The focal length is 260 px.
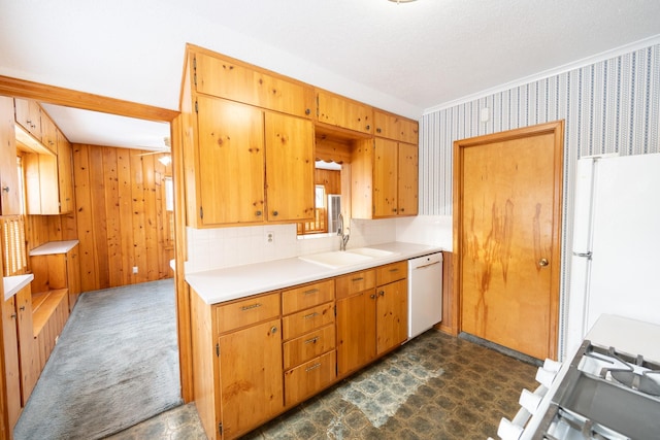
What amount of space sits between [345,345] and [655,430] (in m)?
1.67

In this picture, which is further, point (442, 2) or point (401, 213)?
point (401, 213)

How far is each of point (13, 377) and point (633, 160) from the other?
3.71 meters

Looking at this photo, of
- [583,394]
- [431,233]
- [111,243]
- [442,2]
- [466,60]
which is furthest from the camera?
[111,243]

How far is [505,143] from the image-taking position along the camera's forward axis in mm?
2529

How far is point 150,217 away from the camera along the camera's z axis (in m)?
4.96

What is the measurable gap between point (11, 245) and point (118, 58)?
96.7 inches

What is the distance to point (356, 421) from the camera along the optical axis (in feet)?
5.74

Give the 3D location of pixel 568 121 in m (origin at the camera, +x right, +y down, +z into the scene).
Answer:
(1.91, -0.79, 2.12)

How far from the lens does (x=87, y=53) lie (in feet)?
4.76

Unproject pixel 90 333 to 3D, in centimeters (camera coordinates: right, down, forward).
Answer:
(-272, 129, 301)

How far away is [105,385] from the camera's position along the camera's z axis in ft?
7.07

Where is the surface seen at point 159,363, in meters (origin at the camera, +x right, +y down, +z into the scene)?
(-1.59, 1.33, 2.46)

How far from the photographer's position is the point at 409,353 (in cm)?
255

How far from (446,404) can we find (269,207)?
6.25ft

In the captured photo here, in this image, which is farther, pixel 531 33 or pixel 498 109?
pixel 498 109

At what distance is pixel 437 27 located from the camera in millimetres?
1627

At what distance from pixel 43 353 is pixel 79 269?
2447 mm

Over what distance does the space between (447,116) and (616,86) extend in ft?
4.10

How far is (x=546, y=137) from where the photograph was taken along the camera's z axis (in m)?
2.29

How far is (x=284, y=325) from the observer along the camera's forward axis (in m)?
1.72

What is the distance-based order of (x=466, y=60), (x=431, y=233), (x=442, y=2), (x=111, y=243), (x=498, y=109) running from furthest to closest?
1. (x=111, y=243)
2. (x=431, y=233)
3. (x=498, y=109)
4. (x=466, y=60)
5. (x=442, y=2)

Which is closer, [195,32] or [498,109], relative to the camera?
[195,32]
